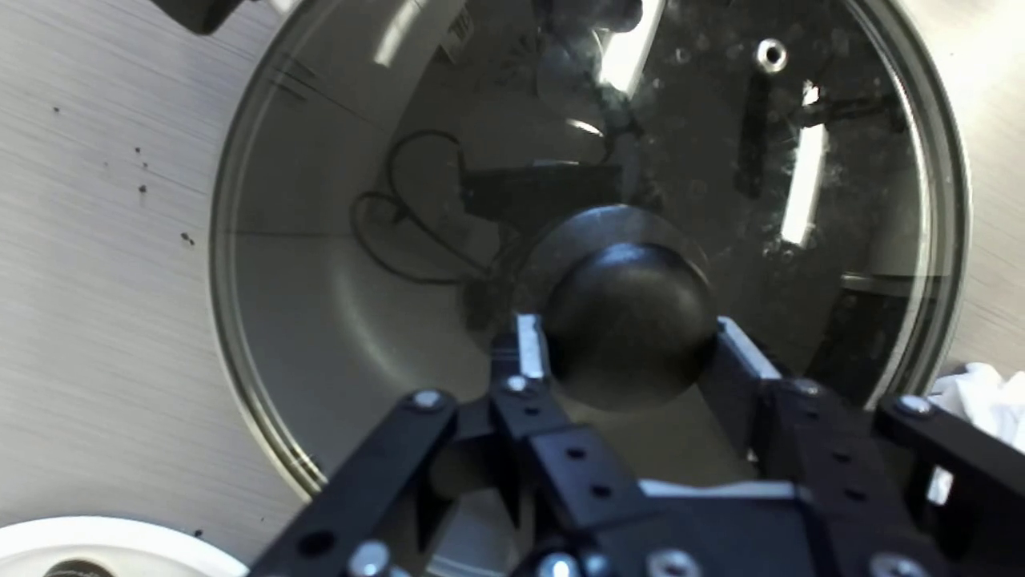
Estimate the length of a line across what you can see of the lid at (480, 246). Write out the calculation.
True span ≈ 25.2 cm
Endpoints: (212, 246), (964, 246)
Span in pixels = 964 - 212 = 752 px
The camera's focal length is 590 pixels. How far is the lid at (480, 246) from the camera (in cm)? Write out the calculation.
Depth = focal length * true span / span in pixels = 590 * 25.2 / 752 = 19.8 cm
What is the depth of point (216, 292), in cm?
19.3
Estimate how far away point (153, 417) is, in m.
0.301
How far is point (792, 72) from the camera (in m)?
0.192
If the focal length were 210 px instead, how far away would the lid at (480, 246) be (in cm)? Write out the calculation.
Depth = focal length * true span / span in pixels = 210 * 25.2 / 752 = 7.0 cm
